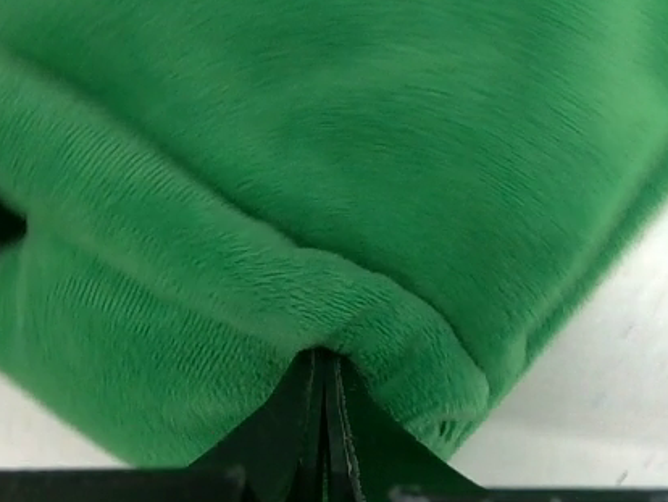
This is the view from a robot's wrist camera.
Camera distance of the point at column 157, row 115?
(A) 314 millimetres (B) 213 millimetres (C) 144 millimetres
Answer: C
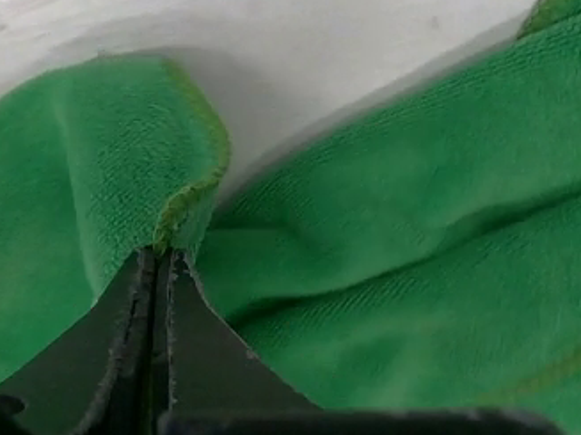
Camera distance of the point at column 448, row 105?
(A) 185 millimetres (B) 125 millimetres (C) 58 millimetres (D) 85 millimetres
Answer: A
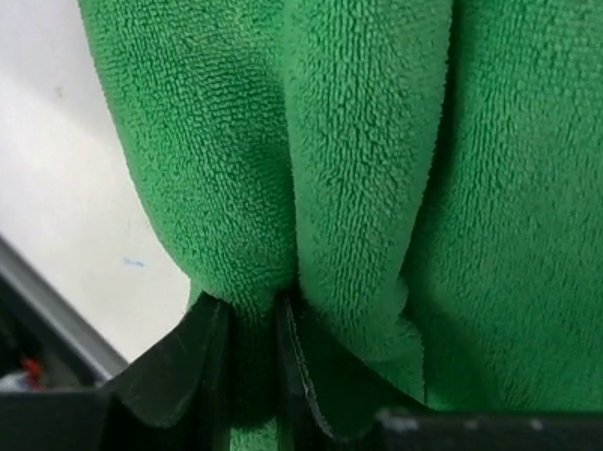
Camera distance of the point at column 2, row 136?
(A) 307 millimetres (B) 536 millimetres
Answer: A
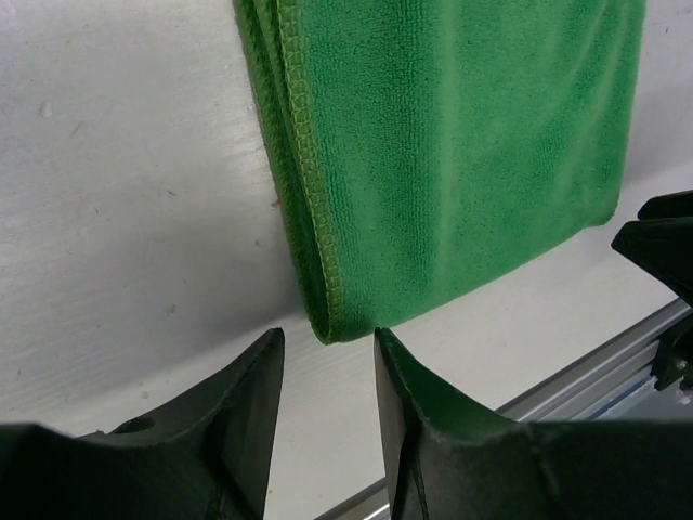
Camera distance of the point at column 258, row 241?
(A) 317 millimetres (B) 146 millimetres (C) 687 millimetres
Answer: B
